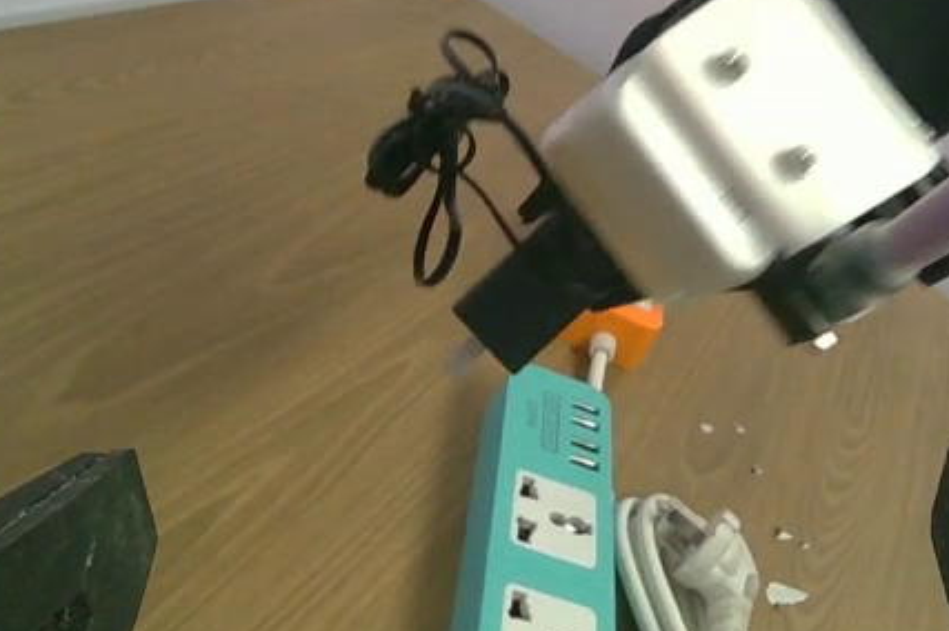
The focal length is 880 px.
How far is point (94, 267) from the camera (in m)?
0.37
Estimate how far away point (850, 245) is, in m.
0.14
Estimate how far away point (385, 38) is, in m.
0.67
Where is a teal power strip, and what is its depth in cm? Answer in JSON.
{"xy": [534, 607], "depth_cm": 28.8}
